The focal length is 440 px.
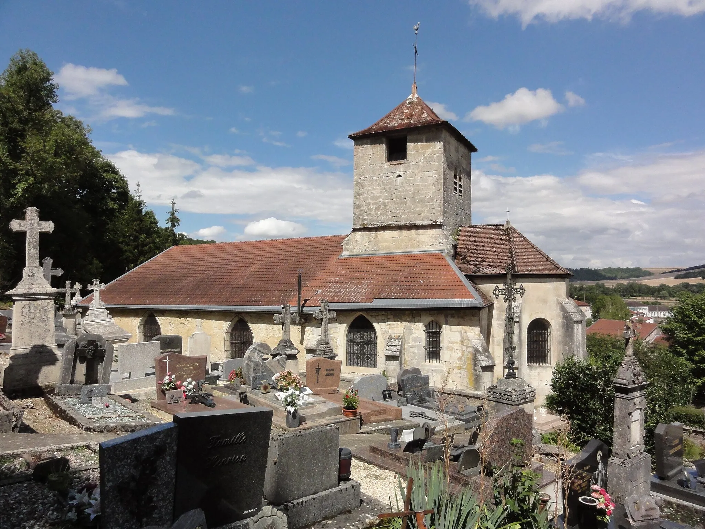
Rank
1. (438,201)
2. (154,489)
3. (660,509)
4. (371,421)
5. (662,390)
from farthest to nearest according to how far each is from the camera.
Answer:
1. (438,201)
2. (662,390)
3. (371,421)
4. (660,509)
5. (154,489)

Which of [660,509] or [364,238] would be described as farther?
[364,238]

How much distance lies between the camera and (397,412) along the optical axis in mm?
11812

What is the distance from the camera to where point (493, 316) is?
57.8 feet

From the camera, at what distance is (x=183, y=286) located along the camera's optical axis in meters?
22.4

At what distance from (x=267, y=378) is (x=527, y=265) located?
11.2 meters

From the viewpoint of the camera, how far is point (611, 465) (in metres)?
8.68

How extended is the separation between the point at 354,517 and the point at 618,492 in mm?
5976

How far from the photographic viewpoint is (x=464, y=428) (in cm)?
1147

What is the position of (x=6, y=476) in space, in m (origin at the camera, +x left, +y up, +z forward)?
(4.15, -2.54, 5.32)

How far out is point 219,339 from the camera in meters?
20.2

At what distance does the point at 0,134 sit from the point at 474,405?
29385 millimetres

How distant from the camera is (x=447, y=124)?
61.0ft

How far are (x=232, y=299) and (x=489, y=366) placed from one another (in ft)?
37.3

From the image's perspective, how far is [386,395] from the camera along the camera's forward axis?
13953 millimetres

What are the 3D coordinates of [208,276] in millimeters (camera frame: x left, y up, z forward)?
(7369, -625, 22703)

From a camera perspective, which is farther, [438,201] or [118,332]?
[438,201]

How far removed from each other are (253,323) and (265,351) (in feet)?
11.2

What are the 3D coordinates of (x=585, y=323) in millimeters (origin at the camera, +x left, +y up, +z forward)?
(-9190, -2330, 17516)

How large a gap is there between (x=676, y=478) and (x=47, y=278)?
23.5m

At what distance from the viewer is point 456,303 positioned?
50.9 feet

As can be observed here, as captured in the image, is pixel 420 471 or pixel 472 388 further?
pixel 472 388

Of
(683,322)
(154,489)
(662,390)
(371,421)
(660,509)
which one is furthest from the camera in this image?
(683,322)
